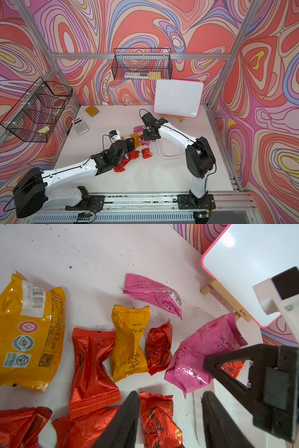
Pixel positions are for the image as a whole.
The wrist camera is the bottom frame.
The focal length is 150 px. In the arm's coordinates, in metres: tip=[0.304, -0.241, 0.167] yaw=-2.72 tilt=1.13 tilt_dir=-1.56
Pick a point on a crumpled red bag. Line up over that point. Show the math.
Crumpled red bag: pixel (158, 423)
Where the gripper would land: (100, 402)
Gap right in the picture ~ 0.079 m
Gap up in the picture ~ -0.022 m
Picture right, in the arm's axes = (cos(yaw), sin(yaw)) = (cos(-2.72), sin(-2.72)) = (-0.912, -0.409)
Picture up, in the arm's axes = (-sin(yaw), cos(yaw)) = (0.409, -0.912)
Move = gap right * picture right + gap up * picture up = 0.079 * (-0.912, -0.409) + (-0.022) * (0.409, -0.912) = (-0.081, -0.012) m
Goal = tip + move = (0.304, -0.241) + (-0.081, -0.012) = (0.223, -0.253) m
Distance to move = sqrt((-0.081)**2 + (-0.012)**2) = 0.082 m
Lined up before moving (within 0.02 m)? 0.082 >= 0.02, so no
